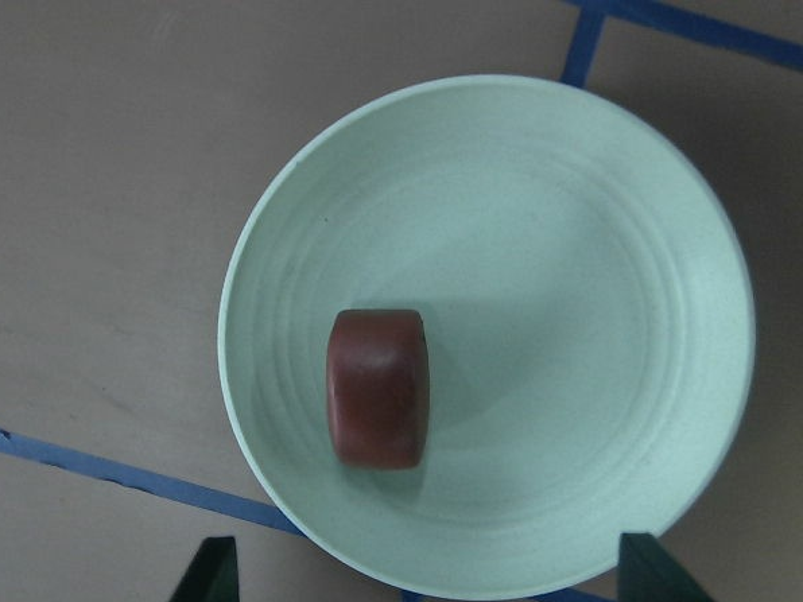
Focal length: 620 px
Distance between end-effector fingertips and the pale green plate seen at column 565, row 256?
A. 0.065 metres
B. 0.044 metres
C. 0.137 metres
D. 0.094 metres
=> C
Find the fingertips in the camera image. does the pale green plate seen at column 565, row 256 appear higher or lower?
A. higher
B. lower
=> A
